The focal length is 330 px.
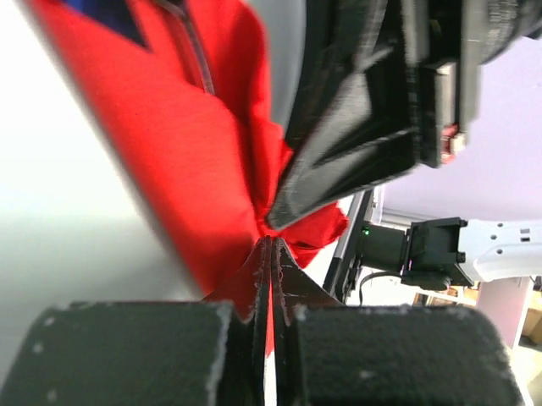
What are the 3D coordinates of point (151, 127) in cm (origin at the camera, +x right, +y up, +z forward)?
(-3.3, 2.1, 8.9)

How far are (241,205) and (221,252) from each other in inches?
0.79

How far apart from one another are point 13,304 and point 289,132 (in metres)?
0.12

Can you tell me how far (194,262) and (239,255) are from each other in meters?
0.02

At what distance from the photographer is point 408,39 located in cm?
13.1

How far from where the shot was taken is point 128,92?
0.267 ft

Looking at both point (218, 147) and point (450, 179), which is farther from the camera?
point (450, 179)

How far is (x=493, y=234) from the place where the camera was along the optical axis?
0.38 meters

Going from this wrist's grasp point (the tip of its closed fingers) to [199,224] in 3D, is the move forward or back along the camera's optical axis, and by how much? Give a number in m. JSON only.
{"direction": "back", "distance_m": 0.033}

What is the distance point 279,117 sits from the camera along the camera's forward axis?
18.4 cm

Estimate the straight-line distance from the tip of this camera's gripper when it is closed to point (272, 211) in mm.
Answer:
18

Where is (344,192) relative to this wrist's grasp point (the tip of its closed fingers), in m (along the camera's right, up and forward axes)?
(0.038, 0.024, 0.020)

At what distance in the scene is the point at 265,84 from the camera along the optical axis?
0.424 ft

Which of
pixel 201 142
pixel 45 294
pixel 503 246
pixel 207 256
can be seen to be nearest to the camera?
pixel 45 294

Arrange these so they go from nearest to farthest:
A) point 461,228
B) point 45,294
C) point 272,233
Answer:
point 45,294 < point 272,233 < point 461,228

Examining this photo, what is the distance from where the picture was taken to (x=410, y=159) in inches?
6.47

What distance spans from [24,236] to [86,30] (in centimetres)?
4.7

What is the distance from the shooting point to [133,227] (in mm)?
100

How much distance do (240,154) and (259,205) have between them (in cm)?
3.1

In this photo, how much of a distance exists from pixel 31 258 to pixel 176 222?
43 millimetres

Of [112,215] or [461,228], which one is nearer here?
[112,215]

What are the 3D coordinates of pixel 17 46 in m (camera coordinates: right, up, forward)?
(-0.050, 0.031, 0.064)

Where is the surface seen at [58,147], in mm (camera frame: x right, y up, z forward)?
(-49, 13, 75)

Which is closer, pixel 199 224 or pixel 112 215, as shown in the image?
pixel 112 215

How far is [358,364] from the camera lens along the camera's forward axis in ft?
0.10

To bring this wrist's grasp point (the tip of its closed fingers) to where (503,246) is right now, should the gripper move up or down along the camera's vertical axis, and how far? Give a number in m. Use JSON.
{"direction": "down", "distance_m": 0.028}

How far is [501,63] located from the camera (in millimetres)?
543
